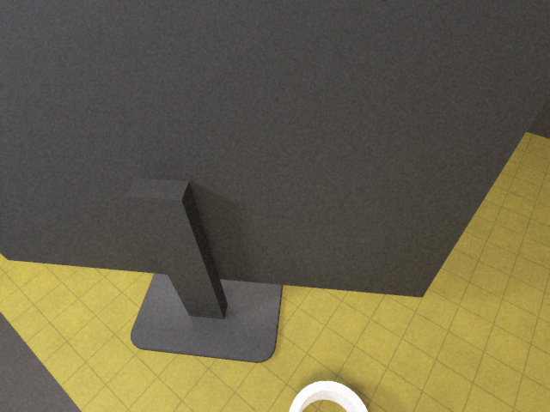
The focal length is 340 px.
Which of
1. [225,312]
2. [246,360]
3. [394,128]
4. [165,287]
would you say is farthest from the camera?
[165,287]

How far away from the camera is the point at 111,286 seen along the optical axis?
575mm

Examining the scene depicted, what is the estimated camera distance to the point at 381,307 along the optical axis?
0.53m

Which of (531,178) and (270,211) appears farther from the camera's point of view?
(531,178)

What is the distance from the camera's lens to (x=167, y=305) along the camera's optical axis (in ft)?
1.76

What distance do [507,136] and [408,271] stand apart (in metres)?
0.20

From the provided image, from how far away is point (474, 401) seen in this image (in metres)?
0.44

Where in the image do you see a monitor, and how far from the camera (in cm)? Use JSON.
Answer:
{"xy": [257, 147], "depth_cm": 29.3}

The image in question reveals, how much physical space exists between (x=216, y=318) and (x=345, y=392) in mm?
211

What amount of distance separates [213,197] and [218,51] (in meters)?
0.15

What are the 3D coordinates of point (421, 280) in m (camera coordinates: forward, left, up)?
(0.419, -0.180, -0.091)

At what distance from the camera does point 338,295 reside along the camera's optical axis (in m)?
0.55

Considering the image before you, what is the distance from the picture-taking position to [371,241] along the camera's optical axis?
1.224 ft

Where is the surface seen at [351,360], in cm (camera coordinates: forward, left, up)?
(48.2, -10.8, -22.0)

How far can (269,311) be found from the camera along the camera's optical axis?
525mm

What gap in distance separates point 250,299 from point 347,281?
172mm

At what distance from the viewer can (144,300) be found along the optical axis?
0.54 meters

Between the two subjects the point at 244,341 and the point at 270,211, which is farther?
the point at 244,341
